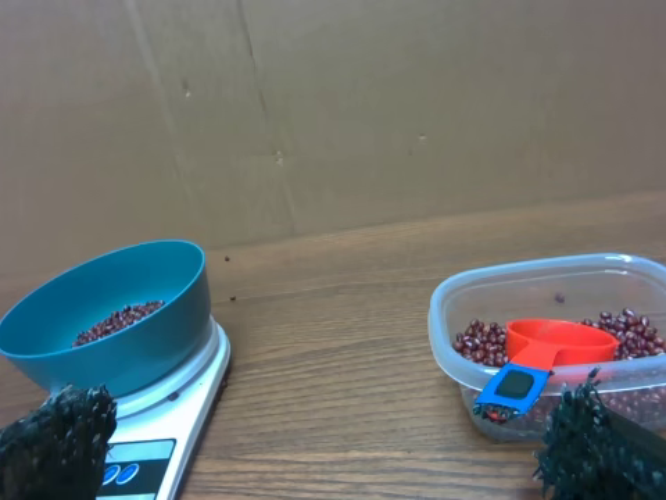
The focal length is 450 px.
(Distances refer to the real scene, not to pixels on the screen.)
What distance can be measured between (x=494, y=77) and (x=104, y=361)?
0.496m

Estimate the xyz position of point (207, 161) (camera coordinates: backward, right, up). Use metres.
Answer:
(-0.619, -0.173, 0.121)

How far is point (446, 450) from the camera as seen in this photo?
290 mm

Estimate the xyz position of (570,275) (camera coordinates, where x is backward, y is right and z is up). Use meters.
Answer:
(-0.323, 0.172, -0.018)

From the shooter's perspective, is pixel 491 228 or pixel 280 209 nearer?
pixel 491 228

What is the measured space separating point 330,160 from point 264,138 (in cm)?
9.3

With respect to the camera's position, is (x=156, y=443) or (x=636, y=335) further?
(x=156, y=443)

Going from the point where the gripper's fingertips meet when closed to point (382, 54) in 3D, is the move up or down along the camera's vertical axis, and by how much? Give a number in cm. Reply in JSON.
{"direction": "up", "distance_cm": 26.6}

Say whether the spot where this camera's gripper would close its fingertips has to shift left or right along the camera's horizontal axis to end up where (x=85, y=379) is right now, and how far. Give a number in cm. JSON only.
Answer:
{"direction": "left", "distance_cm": 17.3}

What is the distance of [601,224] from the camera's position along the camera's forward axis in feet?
1.653

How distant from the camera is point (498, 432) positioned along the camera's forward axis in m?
0.282

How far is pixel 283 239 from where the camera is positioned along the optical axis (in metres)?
0.655

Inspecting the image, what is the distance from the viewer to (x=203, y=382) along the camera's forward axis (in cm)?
36.7

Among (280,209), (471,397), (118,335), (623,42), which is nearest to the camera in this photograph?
(471,397)

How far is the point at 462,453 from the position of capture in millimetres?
286

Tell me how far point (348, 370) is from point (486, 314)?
121 millimetres

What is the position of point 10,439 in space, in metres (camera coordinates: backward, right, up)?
(-0.067, -0.049, -0.029)

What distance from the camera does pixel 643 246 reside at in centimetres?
44.7

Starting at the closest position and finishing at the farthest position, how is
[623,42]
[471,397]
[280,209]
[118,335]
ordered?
[471,397], [118,335], [623,42], [280,209]

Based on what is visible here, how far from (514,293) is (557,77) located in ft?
1.059

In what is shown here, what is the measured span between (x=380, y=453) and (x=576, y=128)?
454mm

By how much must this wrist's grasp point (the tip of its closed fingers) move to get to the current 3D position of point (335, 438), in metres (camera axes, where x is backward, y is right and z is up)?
(-0.223, 0.001, -0.098)

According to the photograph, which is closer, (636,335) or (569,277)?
(636,335)

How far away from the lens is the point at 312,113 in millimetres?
573

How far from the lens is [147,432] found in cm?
32.9

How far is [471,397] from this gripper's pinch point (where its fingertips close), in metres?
0.210

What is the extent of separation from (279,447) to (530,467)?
0.543 feet
